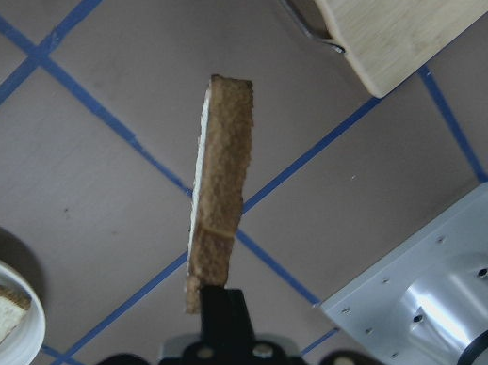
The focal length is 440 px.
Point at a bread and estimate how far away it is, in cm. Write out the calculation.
Location: (227, 116)
Opposite edges: (209, 284), (232, 79)
Apparent size = sqrt((232 - 209)**2 + (284 - 79)**2) = 206 px
Real size ~ 7.5 cm
Distance = focal length * real size / apparent size = 440 * 7.5 / 206 = 16.0 cm
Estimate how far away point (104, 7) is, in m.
0.325
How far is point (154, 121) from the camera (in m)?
0.377
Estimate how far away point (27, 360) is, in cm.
44.6
